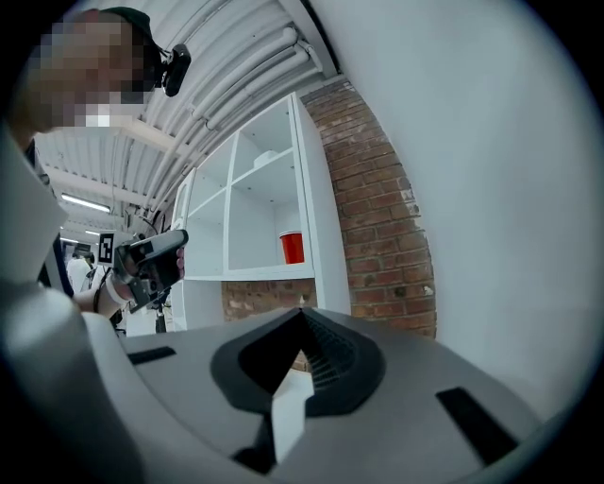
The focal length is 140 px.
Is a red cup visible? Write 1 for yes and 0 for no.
1
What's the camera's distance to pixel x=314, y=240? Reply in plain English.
27.5 centimetres, roughly.
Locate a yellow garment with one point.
I don't see the yellow garment anywhere in the frame.
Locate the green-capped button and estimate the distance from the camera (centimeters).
I can't find the green-capped button in this picture.
